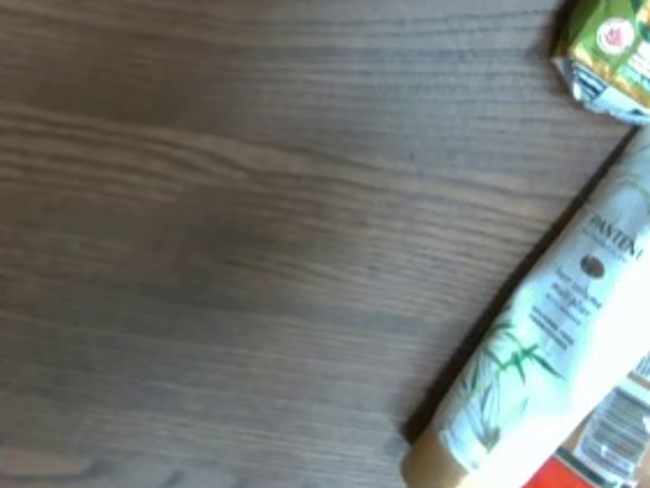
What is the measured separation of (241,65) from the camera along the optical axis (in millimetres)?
333

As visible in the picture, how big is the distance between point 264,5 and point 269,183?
7.9cm

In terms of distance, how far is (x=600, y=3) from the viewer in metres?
0.294

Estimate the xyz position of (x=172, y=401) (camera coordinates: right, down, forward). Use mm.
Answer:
(-72, 74, 370)

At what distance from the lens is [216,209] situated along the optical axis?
0.348 metres

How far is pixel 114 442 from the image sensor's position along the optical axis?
1.229 feet

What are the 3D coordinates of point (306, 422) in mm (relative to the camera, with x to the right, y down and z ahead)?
(-8, 85, 373)

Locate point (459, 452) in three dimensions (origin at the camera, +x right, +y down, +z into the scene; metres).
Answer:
(0.060, 0.091, 0.335)

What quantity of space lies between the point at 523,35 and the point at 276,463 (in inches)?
9.27

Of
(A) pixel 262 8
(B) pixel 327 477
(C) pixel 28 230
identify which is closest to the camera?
(A) pixel 262 8

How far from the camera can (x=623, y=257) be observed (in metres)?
0.315

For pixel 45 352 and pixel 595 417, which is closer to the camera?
pixel 595 417

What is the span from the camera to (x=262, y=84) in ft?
1.098

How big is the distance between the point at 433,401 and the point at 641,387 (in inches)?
3.87

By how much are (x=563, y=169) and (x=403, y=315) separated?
10.2 centimetres

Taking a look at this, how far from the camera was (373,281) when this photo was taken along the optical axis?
0.356 meters

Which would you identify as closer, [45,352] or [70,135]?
[70,135]

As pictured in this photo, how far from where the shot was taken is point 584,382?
321mm

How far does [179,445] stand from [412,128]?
188 millimetres

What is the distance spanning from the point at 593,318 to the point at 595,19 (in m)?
0.126

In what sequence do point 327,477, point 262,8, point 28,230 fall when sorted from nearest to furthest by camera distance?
point 262,8 → point 28,230 → point 327,477

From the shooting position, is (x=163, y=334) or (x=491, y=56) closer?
(x=491, y=56)

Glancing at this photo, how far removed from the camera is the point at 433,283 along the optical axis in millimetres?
357
